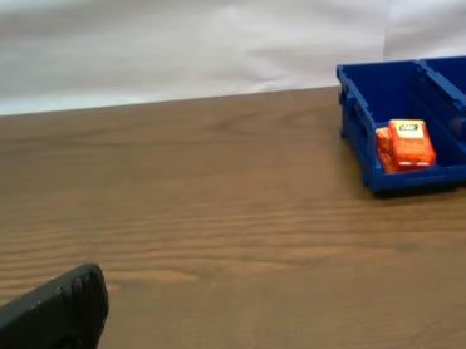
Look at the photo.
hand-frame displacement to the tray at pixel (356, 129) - Right: 1.7 in, down: 4.1 in and forward: 12.6 in.
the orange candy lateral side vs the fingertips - Right.
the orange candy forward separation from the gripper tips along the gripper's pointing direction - 11.1 in.
